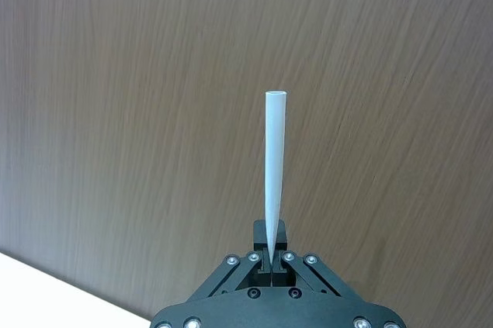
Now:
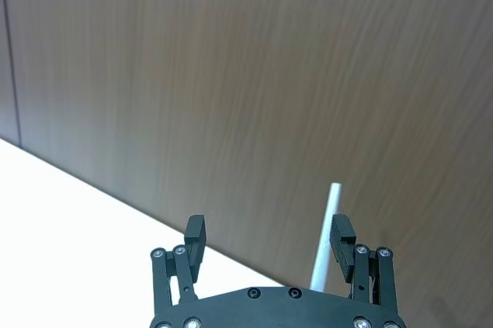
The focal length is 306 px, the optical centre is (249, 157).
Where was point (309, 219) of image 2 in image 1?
hidden
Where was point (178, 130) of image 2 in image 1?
[83, 178]
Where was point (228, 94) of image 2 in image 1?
[140, 141]
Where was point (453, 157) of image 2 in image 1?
[374, 212]
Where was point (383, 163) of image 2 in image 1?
[308, 217]
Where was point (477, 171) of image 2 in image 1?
[396, 226]
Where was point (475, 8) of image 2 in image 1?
[386, 69]
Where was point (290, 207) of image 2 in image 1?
[213, 263]
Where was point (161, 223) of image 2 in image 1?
[66, 283]
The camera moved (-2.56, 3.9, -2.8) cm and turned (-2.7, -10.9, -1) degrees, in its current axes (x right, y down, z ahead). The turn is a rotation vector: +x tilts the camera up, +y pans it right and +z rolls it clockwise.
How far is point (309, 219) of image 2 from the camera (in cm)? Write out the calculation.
In image 1: hidden, so can't triangulate
Depth ≈ 35.7 cm
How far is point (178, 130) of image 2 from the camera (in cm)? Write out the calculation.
In image 1: (83, 178)
Lens distortion: small
Without the rotation = (83, 178) rotated by (2.7, 10.9, 1) degrees = (152, 160)
Disparity in y = 160 − 130 = 30 px
Pixels from centre = 160 − 157 = 3 px
Depth = (focal length × move down − pixels from centre × move ahead) / disparity = (306 × 3.9 − 3 × (-2.8)) / 30 = (1193.4 − (-8.4)) / 30 = 1201.8 / 30 = 40.1 cm
